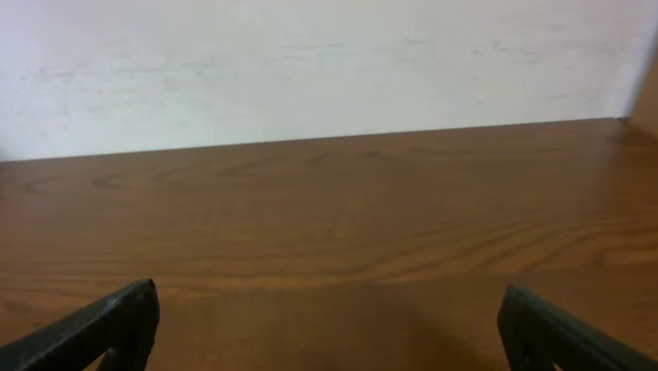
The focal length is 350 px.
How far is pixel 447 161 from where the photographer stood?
519 millimetres

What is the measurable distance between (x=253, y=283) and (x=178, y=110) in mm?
385

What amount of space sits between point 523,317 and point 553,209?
1.267 feet

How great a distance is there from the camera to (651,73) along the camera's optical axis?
22.28 inches

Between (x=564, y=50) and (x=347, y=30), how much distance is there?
0.360 meters

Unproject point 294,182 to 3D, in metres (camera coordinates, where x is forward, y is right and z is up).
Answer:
(0.490, -0.049, 0.005)

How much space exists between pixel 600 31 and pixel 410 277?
1.764 feet

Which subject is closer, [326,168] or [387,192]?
[387,192]

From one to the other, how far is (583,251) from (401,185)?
21.2 cm

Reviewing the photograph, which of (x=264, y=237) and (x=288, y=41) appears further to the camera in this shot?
(x=288, y=41)

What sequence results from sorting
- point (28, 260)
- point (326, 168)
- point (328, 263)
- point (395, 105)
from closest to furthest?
point (328, 263) → point (28, 260) → point (326, 168) → point (395, 105)

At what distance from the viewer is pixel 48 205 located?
47.3 cm

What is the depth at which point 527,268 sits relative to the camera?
1.069ft

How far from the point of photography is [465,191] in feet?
1.465

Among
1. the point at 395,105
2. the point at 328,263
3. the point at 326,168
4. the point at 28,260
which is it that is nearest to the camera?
the point at 328,263

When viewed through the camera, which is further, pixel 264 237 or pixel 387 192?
pixel 387 192

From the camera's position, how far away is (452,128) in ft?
2.055

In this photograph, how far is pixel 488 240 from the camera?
1.196ft

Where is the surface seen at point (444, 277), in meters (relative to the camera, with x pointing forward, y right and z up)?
(0.324, 0.108, -0.086)

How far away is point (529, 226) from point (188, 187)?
439 mm

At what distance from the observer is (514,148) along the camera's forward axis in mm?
545

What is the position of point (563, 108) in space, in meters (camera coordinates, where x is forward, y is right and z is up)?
(0.616, 0.421, 0.138)

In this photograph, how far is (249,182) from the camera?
0.497 m
